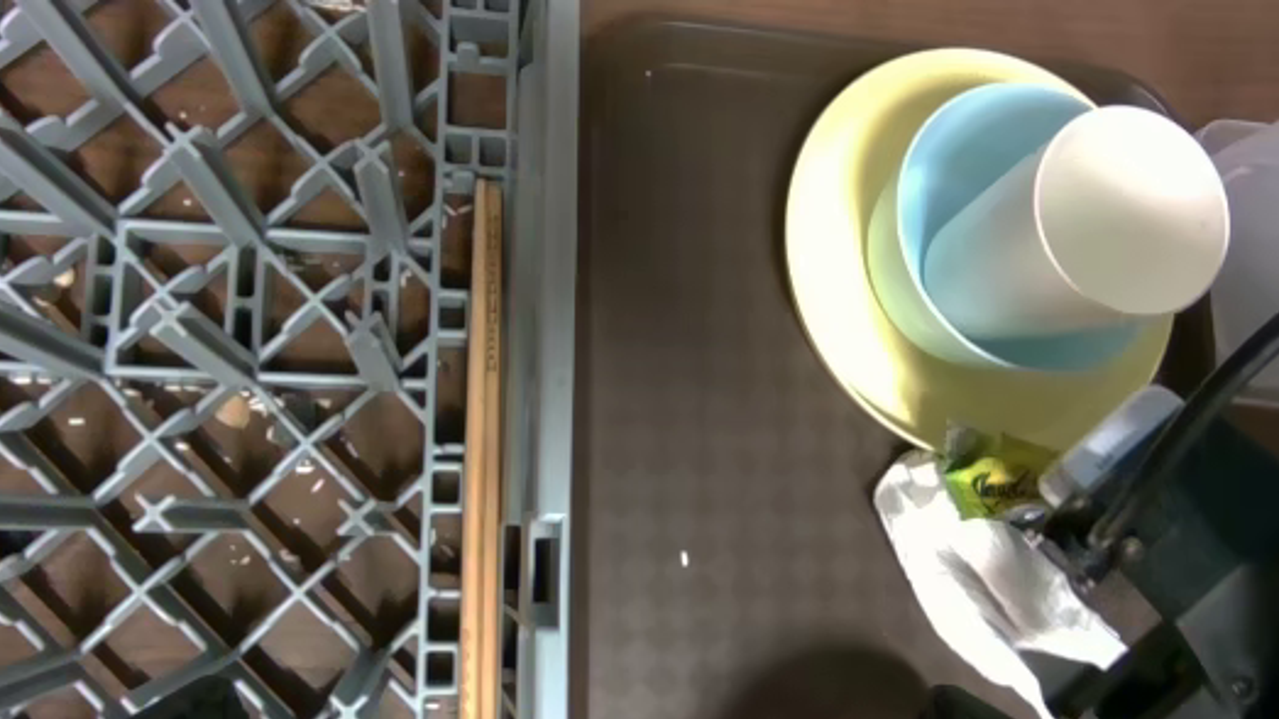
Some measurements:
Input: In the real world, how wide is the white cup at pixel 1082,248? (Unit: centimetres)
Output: 6.7 centimetres
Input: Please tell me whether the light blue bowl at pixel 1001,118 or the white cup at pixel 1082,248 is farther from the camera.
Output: the light blue bowl
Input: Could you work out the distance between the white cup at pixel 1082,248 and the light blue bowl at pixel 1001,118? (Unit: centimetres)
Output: 8.2 centimetres
